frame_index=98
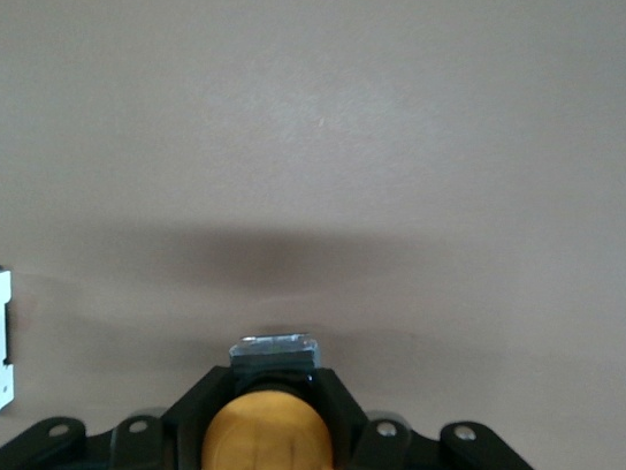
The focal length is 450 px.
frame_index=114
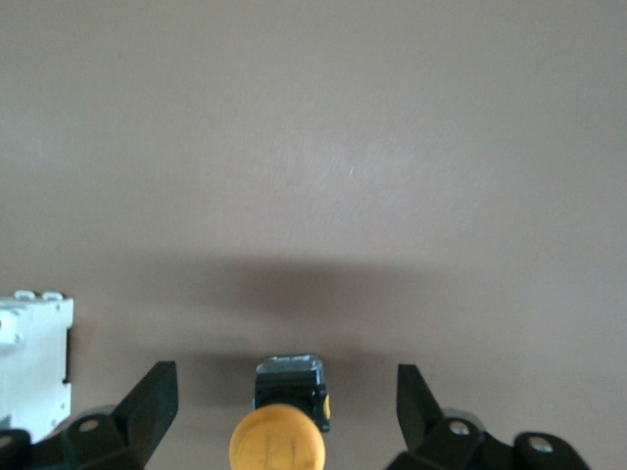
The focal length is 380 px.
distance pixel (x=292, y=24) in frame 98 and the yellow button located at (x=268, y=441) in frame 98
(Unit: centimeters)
Roughly 19.2 centimetres
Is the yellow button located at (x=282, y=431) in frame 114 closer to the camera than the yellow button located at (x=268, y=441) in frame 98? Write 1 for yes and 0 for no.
0
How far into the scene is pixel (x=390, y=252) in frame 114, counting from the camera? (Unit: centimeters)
Roughly 22.3 centimetres
